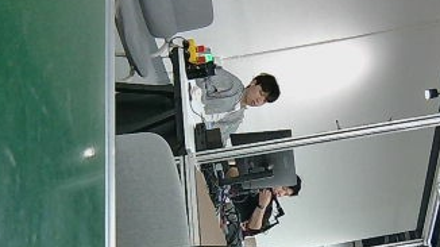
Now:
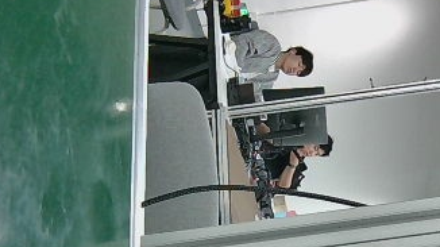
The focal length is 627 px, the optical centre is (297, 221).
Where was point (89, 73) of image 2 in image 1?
[57, 156]
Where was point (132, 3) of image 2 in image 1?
[100, 73]
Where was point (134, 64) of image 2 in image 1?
[102, 135]
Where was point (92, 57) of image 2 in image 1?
[59, 138]
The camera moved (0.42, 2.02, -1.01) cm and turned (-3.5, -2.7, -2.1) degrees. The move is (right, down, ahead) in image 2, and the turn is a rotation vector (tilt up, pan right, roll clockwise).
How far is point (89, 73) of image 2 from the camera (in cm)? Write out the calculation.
Match in image 1: (57, 156)
Lens distortion: small
Corrected for the turn = (57, 156) rotated by (3.5, 2.7, 2.1) degrees = (92, 110)
Parallax in y = 110 - 73 = 37 px
Pixels from centre = 110 - 221 = -111 px
Depth = (focal length · move down - pixels from centre · move ahead) / parallax = (627 · 2.02 - (-111) · (-1.01)) / 37 = (1266.54 - 112.11) / 37 = 1154.43 / 37 = 31.2 cm
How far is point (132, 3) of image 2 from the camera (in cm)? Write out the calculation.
Match in image 1: (100, 73)
Lens distortion: small
Corrected for the turn = (100, 73) rotated by (3.5, 2.7, 2.1) degrees = (135, 28)
Parallax in y = 28 - 3 = 25 px
Pixels from centre = 28 - 221 = -193 px
Depth = (focal length · move down - pixels from centre · move ahead) / parallax = (627 · 2.02 - (-193) · (-1.01)) / 25 = (1266.54 - 194.93) / 25 = 1071.61 / 25 = 42.9 cm
